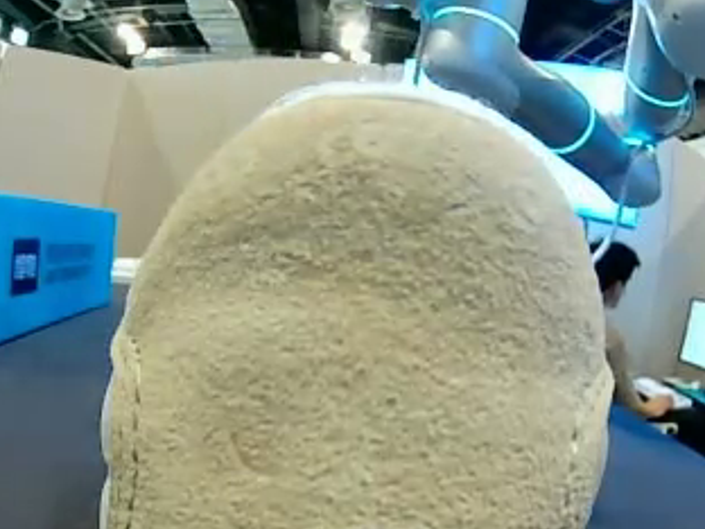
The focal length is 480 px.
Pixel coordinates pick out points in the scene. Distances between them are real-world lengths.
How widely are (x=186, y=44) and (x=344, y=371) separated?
599.9 cm

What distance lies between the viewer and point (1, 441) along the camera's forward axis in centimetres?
18.5

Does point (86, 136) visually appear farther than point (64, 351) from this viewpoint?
Yes

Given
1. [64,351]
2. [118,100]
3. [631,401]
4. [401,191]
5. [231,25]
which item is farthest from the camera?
[231,25]

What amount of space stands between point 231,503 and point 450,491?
0.025 metres

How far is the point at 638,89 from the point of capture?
504 mm

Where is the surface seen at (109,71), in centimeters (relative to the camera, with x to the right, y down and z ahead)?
(-136.4, -120.5, 238.3)

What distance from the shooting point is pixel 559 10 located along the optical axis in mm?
3886

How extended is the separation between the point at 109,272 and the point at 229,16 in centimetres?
484.7

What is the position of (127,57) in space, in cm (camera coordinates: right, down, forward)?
(-246.1, -249.7, 468.5)

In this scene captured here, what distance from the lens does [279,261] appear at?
0.181 ft

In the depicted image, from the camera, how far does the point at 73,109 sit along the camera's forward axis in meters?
2.219

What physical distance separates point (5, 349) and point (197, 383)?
41.3 centimetres

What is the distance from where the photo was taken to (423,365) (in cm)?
5.3

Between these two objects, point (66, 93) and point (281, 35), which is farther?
point (281, 35)

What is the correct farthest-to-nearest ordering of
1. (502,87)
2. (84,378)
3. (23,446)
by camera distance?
(502,87) > (84,378) > (23,446)

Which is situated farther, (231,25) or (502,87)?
(231,25)

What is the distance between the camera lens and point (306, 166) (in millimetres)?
57

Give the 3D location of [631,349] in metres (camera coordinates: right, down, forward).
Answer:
(1.428, 0.359, 2.121)

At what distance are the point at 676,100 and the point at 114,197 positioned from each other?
103.78 inches

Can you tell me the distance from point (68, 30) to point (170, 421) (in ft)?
19.295

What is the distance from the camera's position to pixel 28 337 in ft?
1.276

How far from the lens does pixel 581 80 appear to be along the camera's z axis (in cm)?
170.5
